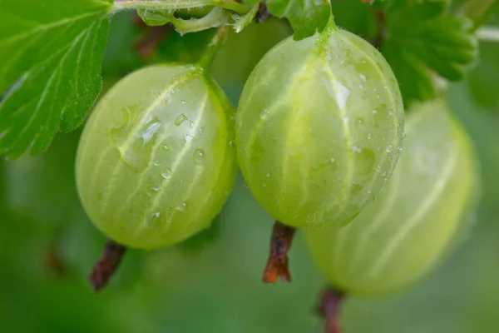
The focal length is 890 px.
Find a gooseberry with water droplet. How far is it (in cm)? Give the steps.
Pixel: (319, 128)
Opposite edges: (296, 226), (341, 30)
Size in pixels = √((341 - 296)² + (226 - 30)²) = 201 px
Real size ≈ 1.9 cm
Depth = focal length × real size / size in pixels = 890 × 1.9 / 201 = 8.4 cm
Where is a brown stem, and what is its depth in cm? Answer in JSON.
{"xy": [279, 254], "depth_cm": 9.2}
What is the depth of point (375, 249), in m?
0.115
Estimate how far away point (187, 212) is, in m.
0.093
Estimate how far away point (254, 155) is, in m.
0.087
